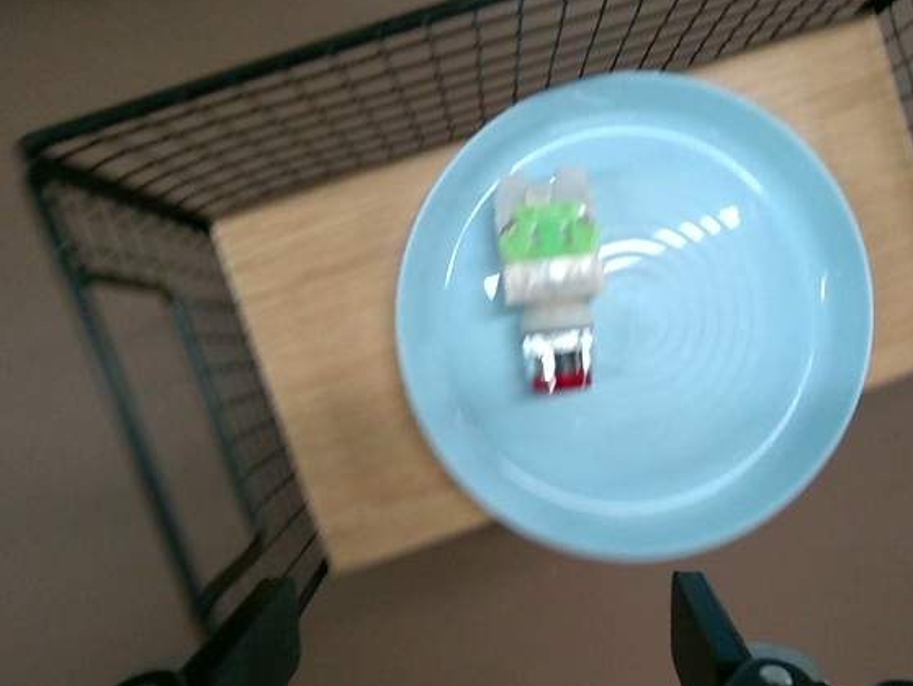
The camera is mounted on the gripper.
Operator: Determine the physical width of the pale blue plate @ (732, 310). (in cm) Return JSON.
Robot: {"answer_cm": 18.7}
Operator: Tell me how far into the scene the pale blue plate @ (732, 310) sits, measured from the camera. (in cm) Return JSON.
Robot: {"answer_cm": 26.1}
